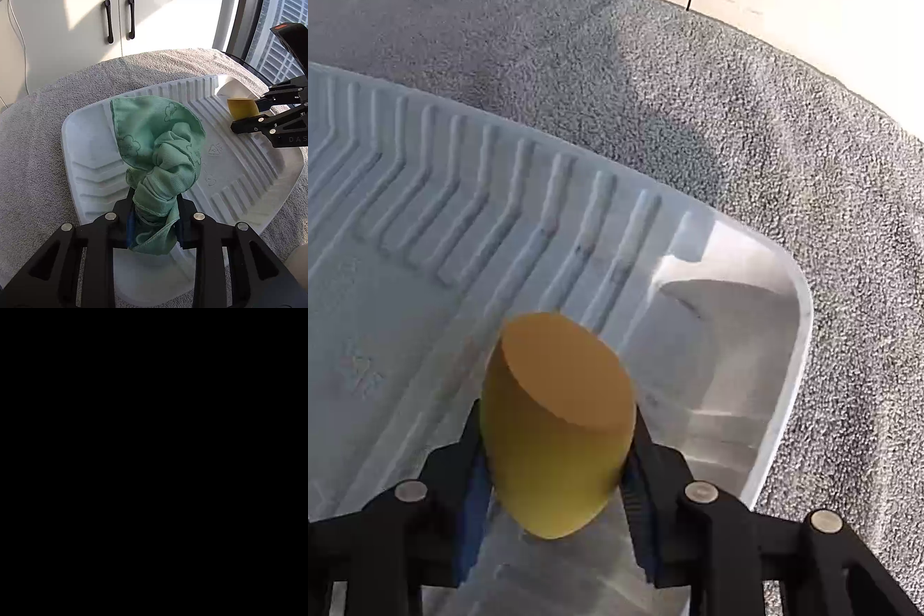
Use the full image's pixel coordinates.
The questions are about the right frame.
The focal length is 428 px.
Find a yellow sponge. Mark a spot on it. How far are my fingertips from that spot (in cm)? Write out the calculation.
Where the fingertips would meet: pixel (556, 422), depth ≈ 12.9 cm
Yellow sponge: pixel (556, 421), depth ≈ 8.4 cm
Forward = object depth − fingertip depth = 8.4 − 12.9 = -4.5 cm
Right of the fingertips ≈ -0.1 cm
Down from the fingertips ≈ -1.3 cm
Total distance = √(forward² + right² + down²) = √((-4.5)² + (-0.1)² + (-1.3)²) = 4.7 cm
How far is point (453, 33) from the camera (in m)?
0.212
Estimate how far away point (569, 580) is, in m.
0.114
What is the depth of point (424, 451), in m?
0.128
